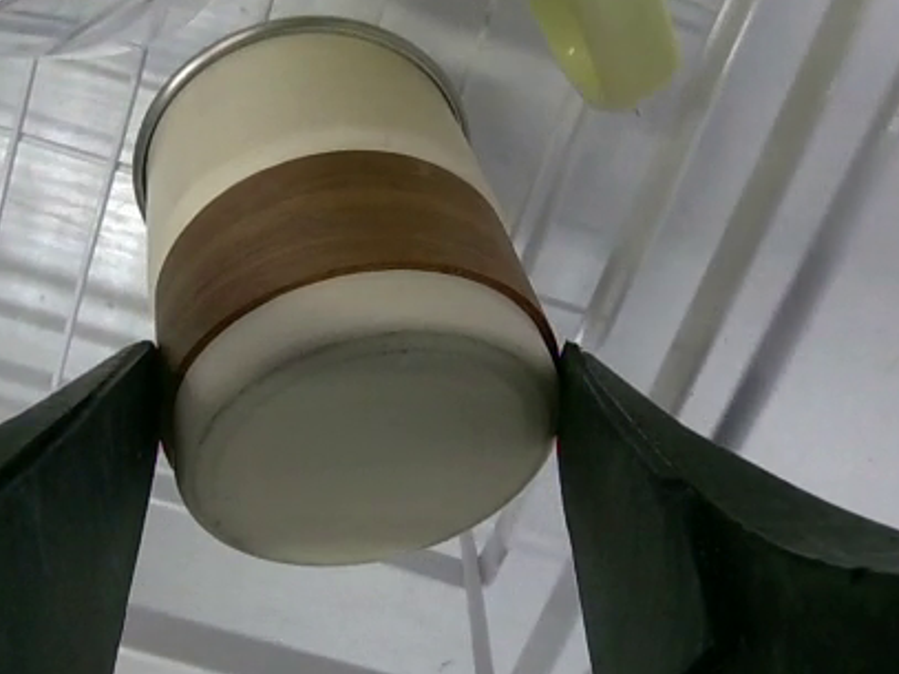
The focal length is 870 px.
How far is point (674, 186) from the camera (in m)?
0.270
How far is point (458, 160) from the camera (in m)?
0.158
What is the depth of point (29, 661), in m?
0.092
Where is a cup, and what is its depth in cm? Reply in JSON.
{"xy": [354, 334], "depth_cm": 12.3}
